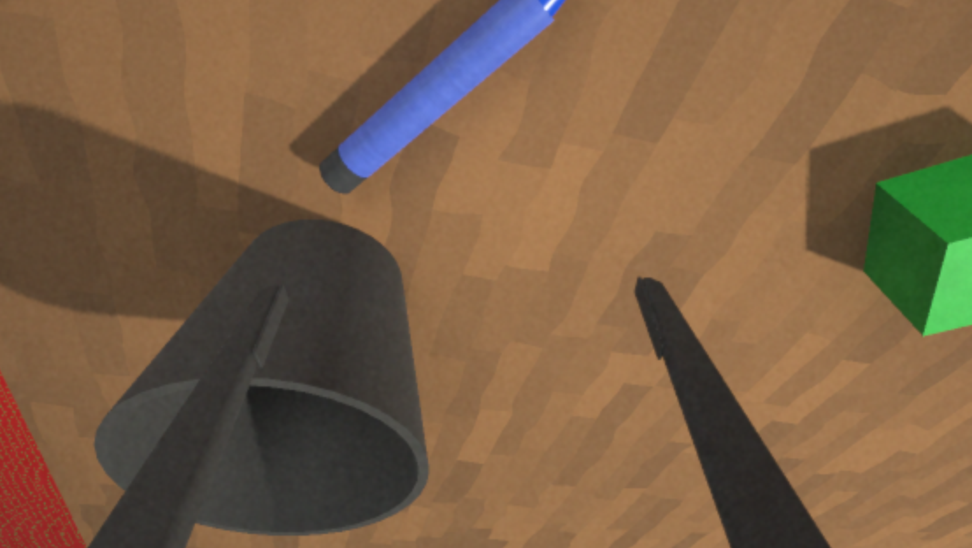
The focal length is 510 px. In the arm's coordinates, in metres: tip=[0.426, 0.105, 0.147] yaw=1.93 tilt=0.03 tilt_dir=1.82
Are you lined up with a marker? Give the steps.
Marker: pixel (457, 71)
Spot straight below the gripper: (457, 109)
Error right in the image ≈ 0.001 m
Error up in the image ≈ 0.017 m
Image right, in the arm's axes = (cos(yaw), sin(yaw)) = (cos(1.93), sin(1.93)) = (-0.352, 0.936)
Image up, in the arm's axes = (-sin(yaw), cos(yaw)) = (-0.936, -0.352)
Move = error right × image right + error up × image up = 0.001 × (-0.352, 0.936) + 0.017 × (-0.936, -0.352) = (-0.016, -0.005) m
Target = tip + move = (0.426, 0.105) + (-0.016, -0.005) = (0.410, 0.100) m
Length of the move = √((-0.016)² + (-0.005)²) = 0.017 m
Lined up (within 0.02 m)? 0.017 < 0.02, so yes
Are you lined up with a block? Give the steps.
Block: pixel (958, 241)
Spot straight below the gripper: (457, 109)
Error right in the image ≈ 0.152 m
Error up in the image ≈ -0.033 m
Image right, in the arm's axes = (cos(yaw), sin(yaw)) = (cos(1.93), sin(1.93)) = (-0.352, 0.936)
Image up, in the arm's axes = (-sin(yaw), cos(yaw)) = (-0.936, -0.352)
Move = error right × image right + error up × image up = 0.152 × (-0.352, 0.936) + (-0.033) × (-0.936, -0.352) = (-0.023, 0.154) m
Target = tip + move = (0.426, 0.105) + (-0.023, 0.154) = (0.403, 0.259) m
Length of the move = √((-0.023)² + 0.154²) = 0.156 m
Lined up (within 0.02 m)? 0.156 ≥ 0.02, so no
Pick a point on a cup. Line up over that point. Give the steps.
Cup: pixel (293, 434)
Spot straight below the gripper: (457, 109)
Error right in the image ≈ -0.064 m
Error up in the image ≈ -0.105 m
Image right, in the arm's axes = (cos(yaw), sin(yaw)) = (cos(1.93), sin(1.93)) = (-0.352, 0.936)
Image up, in the arm's axes = (-sin(yaw), cos(yaw)) = (-0.936, -0.352)
Move = error right × image right + error up × image up = -0.064 × (-0.352, 0.936) + (-0.105) × (-0.936, -0.352) = (0.121, -0.023) m
Target = tip + move = (0.426, 0.105) + (0.121, -0.023) = (0.547, 0.082) m
Length of the move = √(0.121² + (-0.023)²) = 0.123 m
Lined up before the move (within 0.02 m)? 0.123 ≥ 0.02, so no
